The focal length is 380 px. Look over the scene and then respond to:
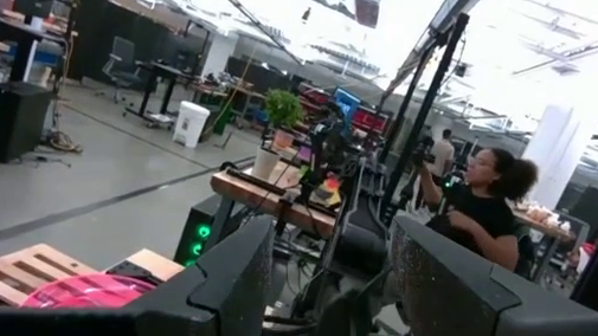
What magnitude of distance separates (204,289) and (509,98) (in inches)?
227.05

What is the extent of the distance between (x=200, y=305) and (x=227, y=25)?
6012 mm

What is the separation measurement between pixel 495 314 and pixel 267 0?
5.947 meters

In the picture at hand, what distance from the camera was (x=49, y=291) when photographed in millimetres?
370

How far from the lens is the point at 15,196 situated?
260.8cm

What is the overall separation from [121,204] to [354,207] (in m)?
2.952

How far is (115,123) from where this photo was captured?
529.9 centimetres

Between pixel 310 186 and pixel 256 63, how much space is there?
421.0 cm

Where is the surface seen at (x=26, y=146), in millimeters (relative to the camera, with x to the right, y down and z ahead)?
(-2361, -191, 3305)

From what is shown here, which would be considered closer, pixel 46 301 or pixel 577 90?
pixel 46 301

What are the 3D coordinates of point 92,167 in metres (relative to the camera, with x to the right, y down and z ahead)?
(-1.947, -0.007, 3.614)

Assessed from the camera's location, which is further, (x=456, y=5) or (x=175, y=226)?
(x=175, y=226)

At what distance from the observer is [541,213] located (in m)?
3.917

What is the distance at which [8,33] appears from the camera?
3.449 meters

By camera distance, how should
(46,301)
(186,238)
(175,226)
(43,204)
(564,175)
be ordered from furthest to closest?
(564,175), (175,226), (43,204), (186,238), (46,301)

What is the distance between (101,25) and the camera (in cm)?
566.5

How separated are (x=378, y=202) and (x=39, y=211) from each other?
2685 millimetres

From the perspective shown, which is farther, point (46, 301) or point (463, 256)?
point (46, 301)

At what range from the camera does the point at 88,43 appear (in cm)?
571.6

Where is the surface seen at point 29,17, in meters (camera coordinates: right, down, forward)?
(-2.574, -1.441, 3.623)

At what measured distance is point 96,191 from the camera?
3132mm

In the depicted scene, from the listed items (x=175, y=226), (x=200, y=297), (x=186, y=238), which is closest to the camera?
(x=200, y=297)

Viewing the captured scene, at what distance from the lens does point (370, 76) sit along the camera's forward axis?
5.456m
